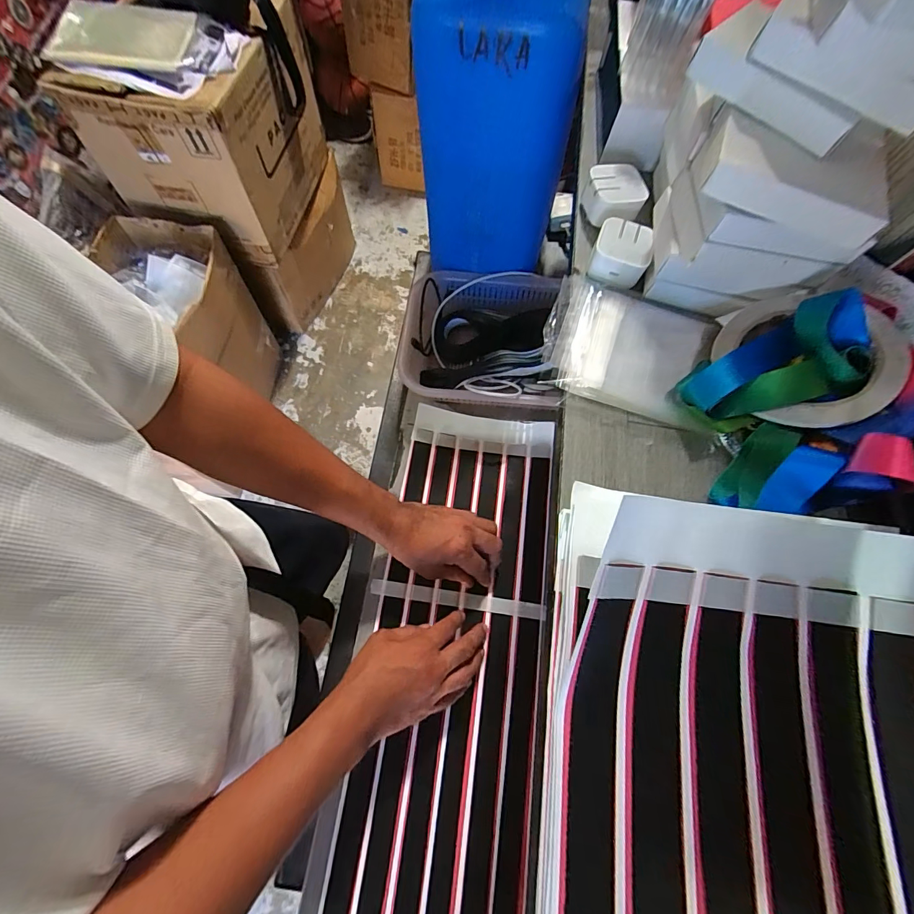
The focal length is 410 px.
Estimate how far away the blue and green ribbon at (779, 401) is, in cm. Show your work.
Edge pixels: (672, 395), (913, 395)
Actual span ≈ 16.8 cm
Span in pixels = 913 - 672 = 241 px
Depth = focal length × actual span / span in pixels = 410 × 16.8 / 241 = 28.6 cm
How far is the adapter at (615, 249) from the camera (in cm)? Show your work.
Edge pixels: (633, 221), (609, 286)
Actual span ≈ 5.7 cm
Span in pixels = √((633 - 609)² + (286 - 221)²) = 69 px
Depth = focal length × actual span / span in pixels = 410 × 5.7 / 69 = 33.9 cm
